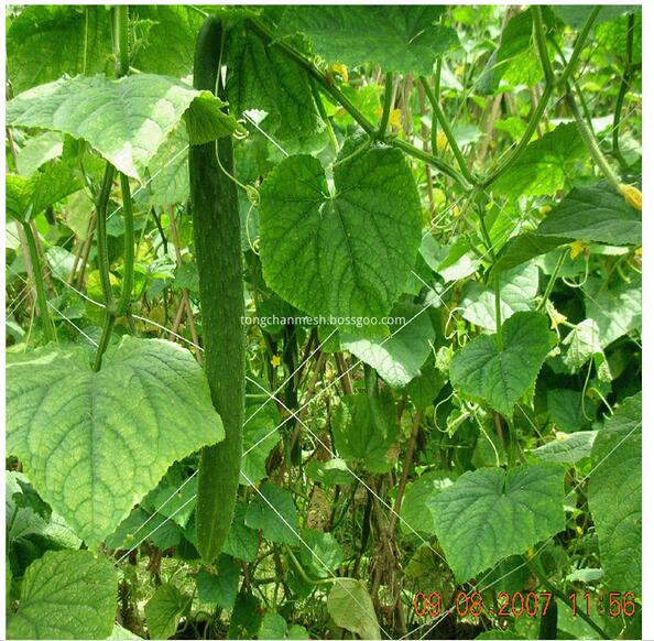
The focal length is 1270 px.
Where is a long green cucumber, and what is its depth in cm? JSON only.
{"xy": [219, 307], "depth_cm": 95.5}
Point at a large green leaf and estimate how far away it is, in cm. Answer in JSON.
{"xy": [121, 113], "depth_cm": 84.0}
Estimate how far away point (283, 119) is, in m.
1.08
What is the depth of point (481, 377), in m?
1.16
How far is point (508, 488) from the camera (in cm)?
112.9
